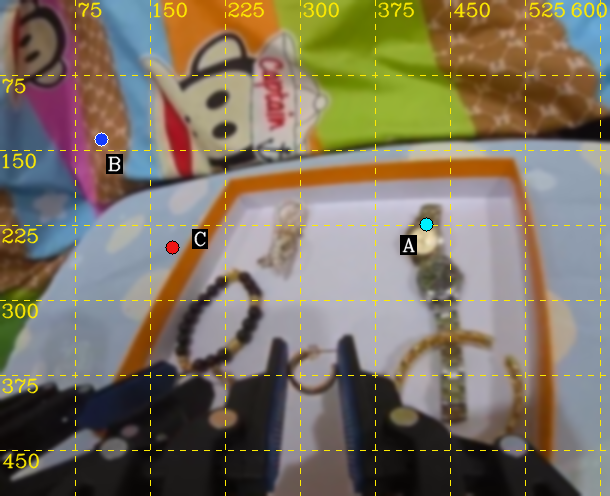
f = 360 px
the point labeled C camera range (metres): 0.29
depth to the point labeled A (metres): 0.20
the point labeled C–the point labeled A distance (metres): 0.21
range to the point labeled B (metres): 0.46
